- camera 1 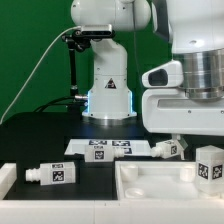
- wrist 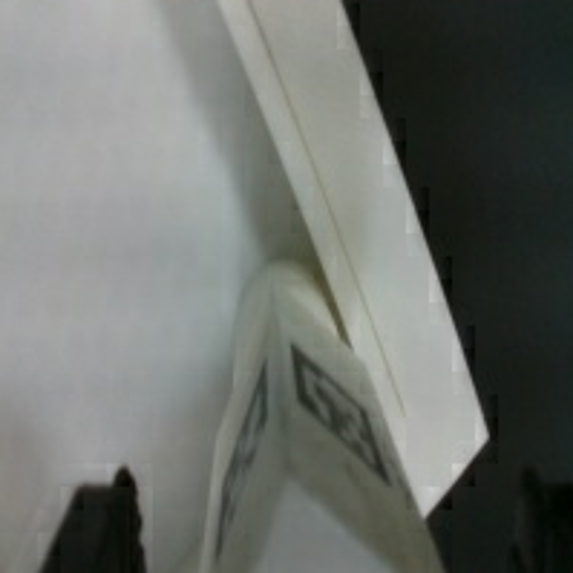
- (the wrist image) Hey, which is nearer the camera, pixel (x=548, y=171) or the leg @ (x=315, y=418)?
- The leg @ (x=315, y=418) is closer.
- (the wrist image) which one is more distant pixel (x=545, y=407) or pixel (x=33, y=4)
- Pixel (x=545, y=407), by depth.
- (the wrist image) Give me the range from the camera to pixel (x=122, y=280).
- I'd estimate 153mm.
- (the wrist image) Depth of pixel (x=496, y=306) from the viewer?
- That's 167mm.
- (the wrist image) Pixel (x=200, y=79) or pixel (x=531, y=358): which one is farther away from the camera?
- Pixel (x=531, y=358) is the farther one.
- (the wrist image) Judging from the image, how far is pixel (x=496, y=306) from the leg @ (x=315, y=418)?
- About 112mm.
